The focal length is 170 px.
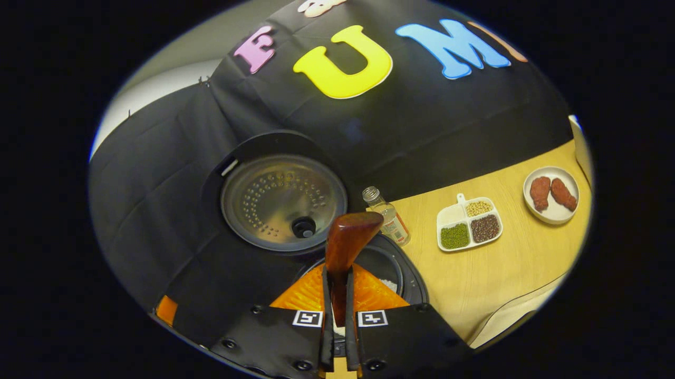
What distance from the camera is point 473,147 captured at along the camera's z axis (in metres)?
0.406

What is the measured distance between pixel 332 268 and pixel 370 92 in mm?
555

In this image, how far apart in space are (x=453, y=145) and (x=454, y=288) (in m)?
0.468

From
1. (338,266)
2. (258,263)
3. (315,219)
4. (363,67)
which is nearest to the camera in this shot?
(338,266)

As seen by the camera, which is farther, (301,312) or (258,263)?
(258,263)

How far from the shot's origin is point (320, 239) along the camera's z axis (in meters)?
0.275

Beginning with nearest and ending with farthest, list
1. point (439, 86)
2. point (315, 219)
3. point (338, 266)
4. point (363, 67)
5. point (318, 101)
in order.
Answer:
point (338, 266), point (315, 219), point (439, 86), point (363, 67), point (318, 101)

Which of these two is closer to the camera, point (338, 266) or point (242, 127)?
point (338, 266)

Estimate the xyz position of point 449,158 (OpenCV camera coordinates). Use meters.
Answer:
(0.368, -0.130, 0.470)

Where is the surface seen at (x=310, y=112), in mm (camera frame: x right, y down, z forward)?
(-109, -346, 570)

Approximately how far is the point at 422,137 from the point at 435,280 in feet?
1.522

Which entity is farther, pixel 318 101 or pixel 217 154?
pixel 217 154

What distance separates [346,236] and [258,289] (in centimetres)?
84.2

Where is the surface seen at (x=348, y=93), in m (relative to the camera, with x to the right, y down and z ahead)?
(0.030, -0.380, 0.475)

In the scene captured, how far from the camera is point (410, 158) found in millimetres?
531

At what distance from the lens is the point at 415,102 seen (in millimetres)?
415

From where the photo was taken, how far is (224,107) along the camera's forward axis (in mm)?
685

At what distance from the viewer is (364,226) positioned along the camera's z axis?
0.307ft

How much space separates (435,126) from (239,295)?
1.123 meters

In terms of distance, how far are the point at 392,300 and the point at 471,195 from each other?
47.7cm

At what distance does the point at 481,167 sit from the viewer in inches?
16.73

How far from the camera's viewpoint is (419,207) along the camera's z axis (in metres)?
0.512

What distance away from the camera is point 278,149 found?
18.2cm
